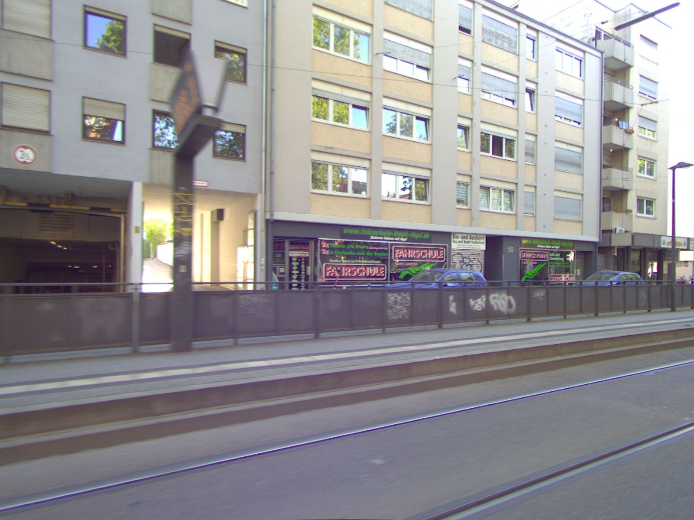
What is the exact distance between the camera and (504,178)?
2313 centimetres

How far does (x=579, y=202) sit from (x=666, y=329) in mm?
19945

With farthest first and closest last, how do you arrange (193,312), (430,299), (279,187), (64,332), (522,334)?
1. (279,187)
2. (430,299)
3. (522,334)
4. (193,312)
5. (64,332)

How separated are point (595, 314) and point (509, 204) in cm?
1340

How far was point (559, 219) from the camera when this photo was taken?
84.3ft

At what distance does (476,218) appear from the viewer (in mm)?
22016

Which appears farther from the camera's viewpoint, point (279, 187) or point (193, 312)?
point (279, 187)

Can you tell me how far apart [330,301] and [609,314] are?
319 inches

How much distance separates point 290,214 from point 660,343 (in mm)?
12244

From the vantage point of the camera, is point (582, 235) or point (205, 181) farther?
point (582, 235)

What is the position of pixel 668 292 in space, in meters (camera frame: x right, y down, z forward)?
(10.33, 1.01, 13.68)

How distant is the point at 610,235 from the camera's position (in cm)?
2731

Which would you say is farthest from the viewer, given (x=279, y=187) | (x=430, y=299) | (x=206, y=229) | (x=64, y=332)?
(x=206, y=229)

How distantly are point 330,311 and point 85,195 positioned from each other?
1452cm

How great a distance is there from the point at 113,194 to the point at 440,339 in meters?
16.0

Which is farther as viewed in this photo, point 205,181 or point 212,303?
point 205,181

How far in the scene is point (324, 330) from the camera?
25.6ft

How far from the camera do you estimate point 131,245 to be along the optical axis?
555 inches

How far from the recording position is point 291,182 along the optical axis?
1673cm

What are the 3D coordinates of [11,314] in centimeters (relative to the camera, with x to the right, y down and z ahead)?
(-419, 65, 533)

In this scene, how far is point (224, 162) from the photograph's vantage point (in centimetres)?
1558

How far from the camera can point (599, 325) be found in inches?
344

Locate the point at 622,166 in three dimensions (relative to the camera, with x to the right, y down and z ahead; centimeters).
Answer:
(1883, -616, 2913)
